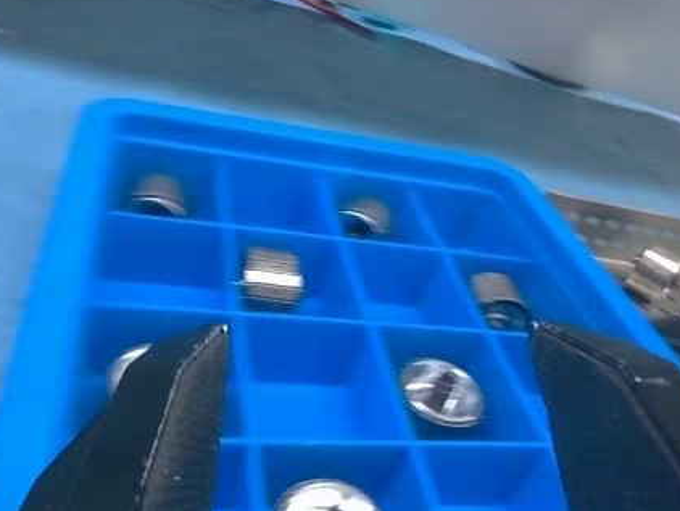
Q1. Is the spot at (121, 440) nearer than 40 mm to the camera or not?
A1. no

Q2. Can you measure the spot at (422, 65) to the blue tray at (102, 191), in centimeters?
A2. 50.3 cm

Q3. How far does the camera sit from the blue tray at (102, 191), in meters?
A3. Somewhere near 0.234 m.

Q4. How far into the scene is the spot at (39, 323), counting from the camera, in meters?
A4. 0.167 m, roughly.

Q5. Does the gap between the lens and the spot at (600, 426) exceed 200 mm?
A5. no

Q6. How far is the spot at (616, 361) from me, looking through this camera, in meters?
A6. I'd say 0.082 m.

